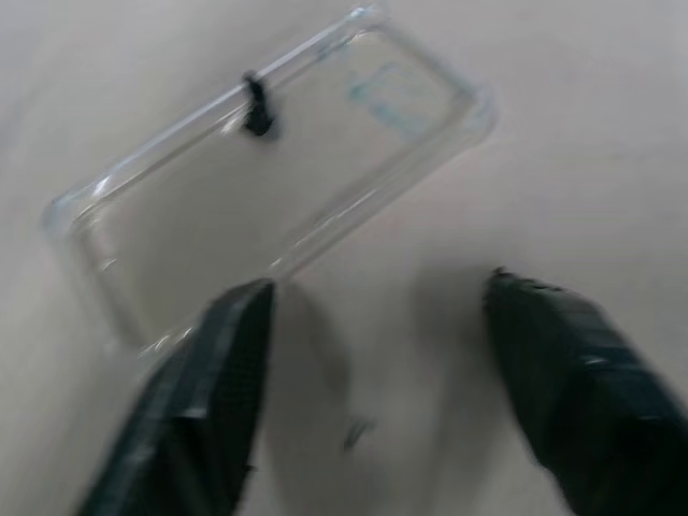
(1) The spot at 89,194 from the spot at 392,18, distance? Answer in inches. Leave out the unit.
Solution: 4.5
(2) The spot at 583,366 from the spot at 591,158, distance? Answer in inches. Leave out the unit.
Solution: 2.8
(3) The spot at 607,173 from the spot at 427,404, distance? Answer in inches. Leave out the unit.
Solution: 3.0
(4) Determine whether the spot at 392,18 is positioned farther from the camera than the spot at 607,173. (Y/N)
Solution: Y
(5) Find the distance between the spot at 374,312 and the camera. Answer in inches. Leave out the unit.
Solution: 4.1
